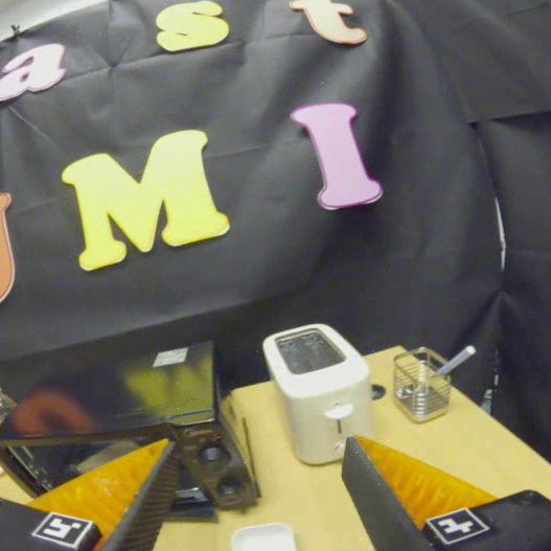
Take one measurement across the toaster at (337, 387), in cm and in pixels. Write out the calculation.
Real size ≈ 12.0 cm
Edges: (282, 404), (370, 378)
Size in pixels = √((370 − 282)² + (404 − 378)²) = 92 px
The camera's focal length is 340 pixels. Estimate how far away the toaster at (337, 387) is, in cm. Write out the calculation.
Distance = focal length × real size ÷ size in pixels = 340 × 12.0 ÷ 92 = 44.3 cm
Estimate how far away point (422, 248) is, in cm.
77.7
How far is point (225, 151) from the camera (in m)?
0.688
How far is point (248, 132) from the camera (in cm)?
67.9
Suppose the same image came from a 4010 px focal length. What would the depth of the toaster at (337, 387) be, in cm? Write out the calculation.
Distance = focal length × real size ÷ size in pixels = 4010 × 12.0 ÷ 92 = 523.0 cm
